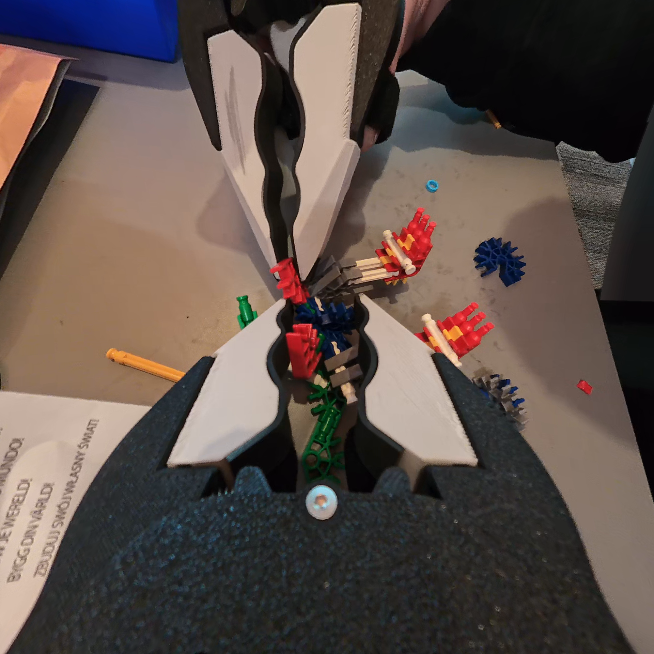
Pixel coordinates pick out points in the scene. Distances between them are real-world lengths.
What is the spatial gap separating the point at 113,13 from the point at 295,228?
211 millimetres

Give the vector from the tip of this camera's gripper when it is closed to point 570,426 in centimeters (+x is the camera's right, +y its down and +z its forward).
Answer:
(15.8, 8.1, 2.7)

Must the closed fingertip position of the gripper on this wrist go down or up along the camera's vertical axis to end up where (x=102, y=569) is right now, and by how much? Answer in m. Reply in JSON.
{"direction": "down", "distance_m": 0.056}

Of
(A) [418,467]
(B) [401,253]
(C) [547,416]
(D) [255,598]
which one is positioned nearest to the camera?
(D) [255,598]

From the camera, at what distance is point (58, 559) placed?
0.047 meters

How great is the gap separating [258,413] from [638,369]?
0.295m

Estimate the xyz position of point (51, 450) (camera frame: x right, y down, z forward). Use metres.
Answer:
(-0.052, 0.023, 0.052)

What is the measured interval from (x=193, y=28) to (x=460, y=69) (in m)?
0.194

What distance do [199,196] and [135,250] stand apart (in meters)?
0.054

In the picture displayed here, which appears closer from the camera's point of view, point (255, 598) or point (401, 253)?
point (255, 598)

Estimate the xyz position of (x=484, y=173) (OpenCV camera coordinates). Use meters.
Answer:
(0.134, -0.130, 0.233)

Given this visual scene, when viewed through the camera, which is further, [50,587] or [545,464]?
[545,464]

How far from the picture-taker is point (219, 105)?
0.393ft

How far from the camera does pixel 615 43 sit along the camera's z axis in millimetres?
193

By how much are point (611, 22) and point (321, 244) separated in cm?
26.3

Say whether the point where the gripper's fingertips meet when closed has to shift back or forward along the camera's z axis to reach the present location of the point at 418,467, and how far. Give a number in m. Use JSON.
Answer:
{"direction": "back", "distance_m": 0.090}

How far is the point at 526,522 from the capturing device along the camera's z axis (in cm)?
5.2

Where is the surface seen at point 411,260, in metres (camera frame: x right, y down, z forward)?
(0.048, -0.037, 0.154)

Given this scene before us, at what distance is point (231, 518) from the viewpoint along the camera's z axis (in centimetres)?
4.9

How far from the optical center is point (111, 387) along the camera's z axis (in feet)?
0.467

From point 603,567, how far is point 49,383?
12.52 inches

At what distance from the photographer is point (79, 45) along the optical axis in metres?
0.199

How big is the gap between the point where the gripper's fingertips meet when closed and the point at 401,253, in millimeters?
49

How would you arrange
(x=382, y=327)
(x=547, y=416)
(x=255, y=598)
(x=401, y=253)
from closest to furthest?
(x=255, y=598) → (x=382, y=327) → (x=401, y=253) → (x=547, y=416)

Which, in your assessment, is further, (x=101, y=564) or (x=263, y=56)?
(x=263, y=56)

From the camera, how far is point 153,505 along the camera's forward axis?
0.179 feet

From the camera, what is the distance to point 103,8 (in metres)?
0.178
